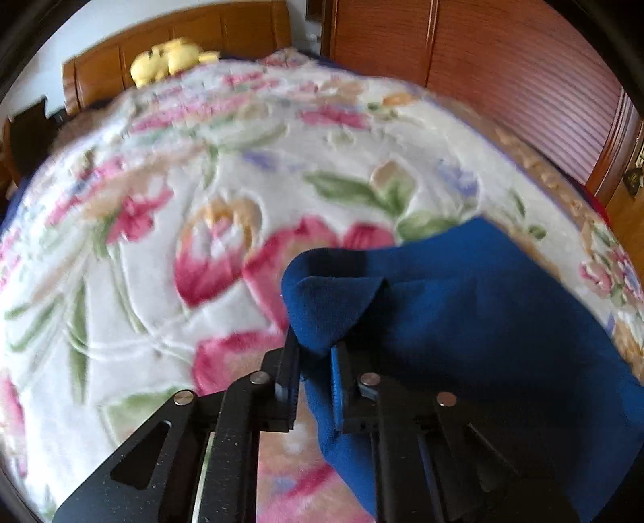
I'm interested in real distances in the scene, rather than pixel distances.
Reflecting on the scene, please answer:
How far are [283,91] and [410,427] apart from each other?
709 millimetres

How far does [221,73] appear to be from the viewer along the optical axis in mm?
746

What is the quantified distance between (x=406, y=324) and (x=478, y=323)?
5.6cm

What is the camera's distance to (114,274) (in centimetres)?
18.4

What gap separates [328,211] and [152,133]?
1.599ft

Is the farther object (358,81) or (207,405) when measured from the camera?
(358,81)

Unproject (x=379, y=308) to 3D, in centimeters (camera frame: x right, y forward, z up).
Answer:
(4.0, 14.8, -2.2)

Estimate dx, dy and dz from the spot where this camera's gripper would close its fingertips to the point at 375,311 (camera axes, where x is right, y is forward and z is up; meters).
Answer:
(0.037, 0.016, 0.011)

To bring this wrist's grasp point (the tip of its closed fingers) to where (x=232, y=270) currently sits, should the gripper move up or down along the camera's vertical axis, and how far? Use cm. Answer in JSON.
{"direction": "up", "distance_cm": 3.6}

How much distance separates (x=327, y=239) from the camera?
21.7 centimetres

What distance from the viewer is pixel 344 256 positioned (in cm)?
17.5

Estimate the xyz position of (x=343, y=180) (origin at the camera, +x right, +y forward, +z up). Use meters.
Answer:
(0.034, 0.274, 0.106)

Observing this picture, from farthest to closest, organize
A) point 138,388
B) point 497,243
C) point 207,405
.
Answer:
point 497,243 > point 138,388 > point 207,405

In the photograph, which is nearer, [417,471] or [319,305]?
[417,471]

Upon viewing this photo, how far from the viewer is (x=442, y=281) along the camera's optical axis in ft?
0.54

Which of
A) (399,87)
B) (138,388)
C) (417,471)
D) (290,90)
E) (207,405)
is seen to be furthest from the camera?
(290,90)

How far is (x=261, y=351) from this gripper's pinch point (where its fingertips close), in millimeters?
45

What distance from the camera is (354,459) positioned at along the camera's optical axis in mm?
96

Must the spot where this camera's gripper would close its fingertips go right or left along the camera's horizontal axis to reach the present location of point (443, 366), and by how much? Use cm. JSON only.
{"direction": "right", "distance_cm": 7.9}

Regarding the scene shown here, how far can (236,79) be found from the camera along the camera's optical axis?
679mm

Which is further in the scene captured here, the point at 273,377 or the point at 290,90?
the point at 290,90

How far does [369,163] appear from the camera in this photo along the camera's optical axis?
300 mm

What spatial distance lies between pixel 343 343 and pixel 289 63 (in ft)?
4.40

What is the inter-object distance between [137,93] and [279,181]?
109.0 cm

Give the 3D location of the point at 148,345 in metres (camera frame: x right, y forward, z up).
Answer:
(-0.123, 0.149, -0.055)

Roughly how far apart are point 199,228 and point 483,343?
0.839ft

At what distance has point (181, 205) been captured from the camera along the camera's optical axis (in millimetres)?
240
